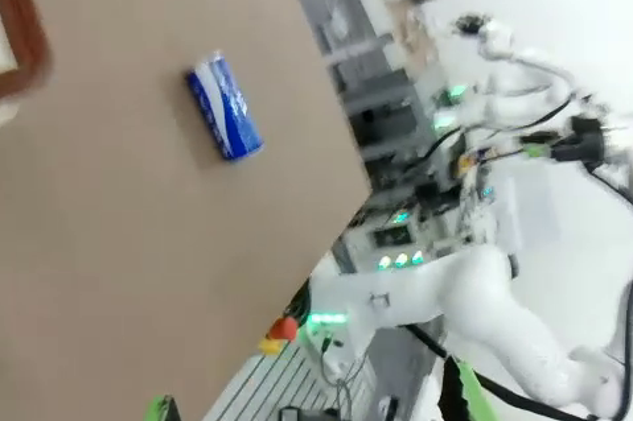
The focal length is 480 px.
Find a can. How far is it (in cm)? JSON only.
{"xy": [222, 106], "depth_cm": 55.8}
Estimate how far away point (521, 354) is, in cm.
78.2
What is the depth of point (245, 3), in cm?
70.5
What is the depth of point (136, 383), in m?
0.44
